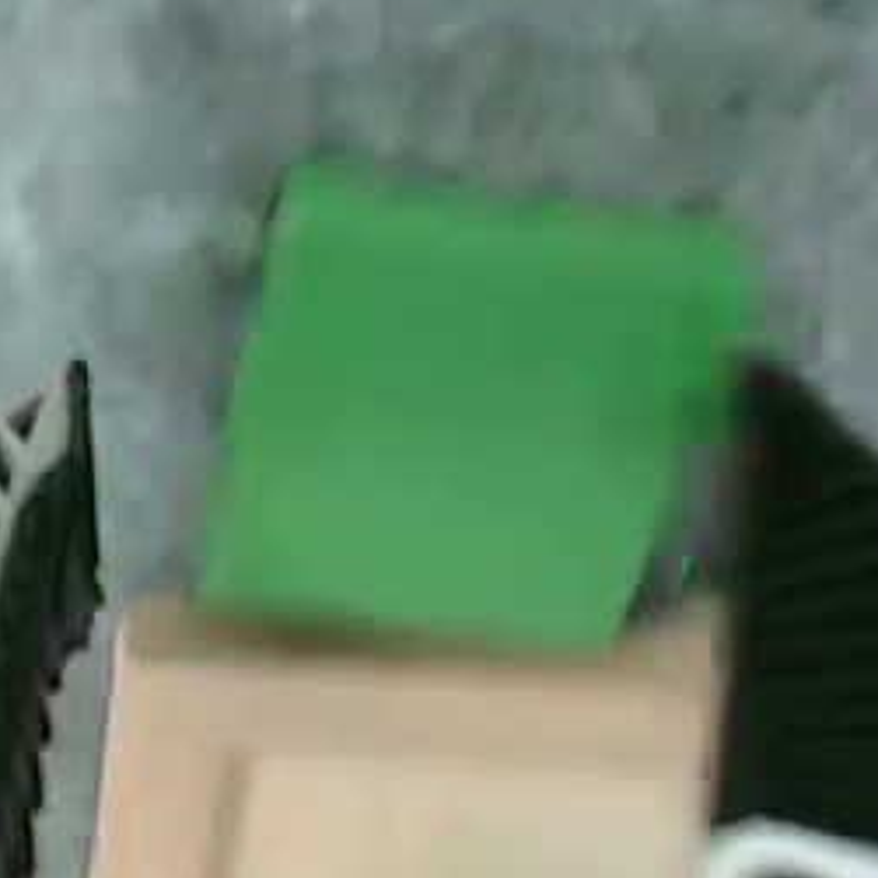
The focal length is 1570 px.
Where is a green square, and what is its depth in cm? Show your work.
Pixel: (484, 379)
Opposite edges: (234, 382), (695, 446)
Size in the image = sqrt((695 - 234)^2 + (446 - 382)^2) = 465 px
Real size ≈ 3.7 cm
Depth = focal length * real size / size in the image = 1570 * 3.7 / 465 = 12.5 cm
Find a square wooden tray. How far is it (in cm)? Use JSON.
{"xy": [376, 851], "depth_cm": 15.5}
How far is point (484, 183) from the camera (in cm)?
12.4
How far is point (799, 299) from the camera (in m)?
0.13
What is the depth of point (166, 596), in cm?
14.1
